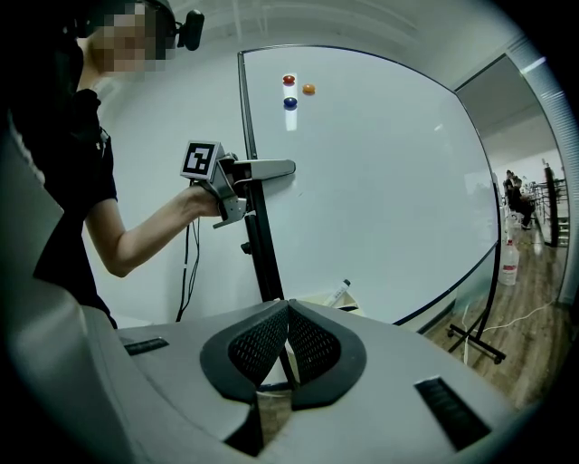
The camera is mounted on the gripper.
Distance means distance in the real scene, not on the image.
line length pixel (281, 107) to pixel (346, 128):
14.8 cm
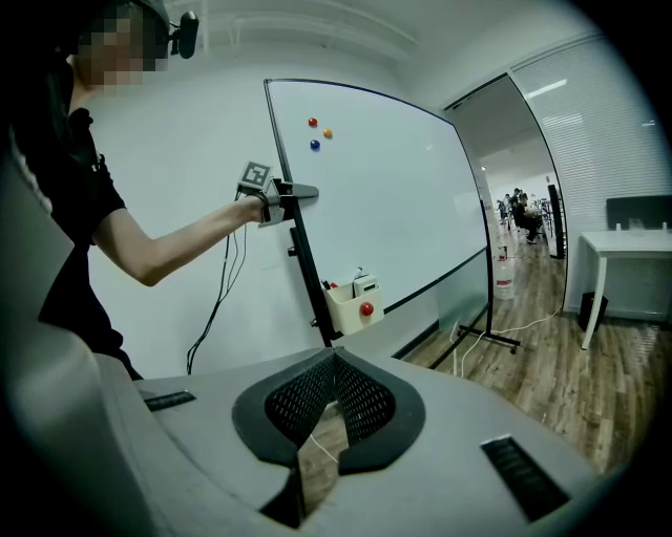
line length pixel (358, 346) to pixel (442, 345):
77.8 cm
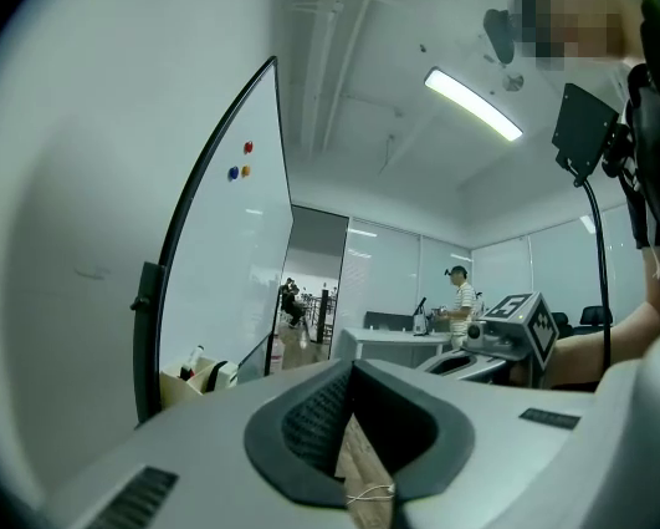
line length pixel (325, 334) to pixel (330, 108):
411.2 cm
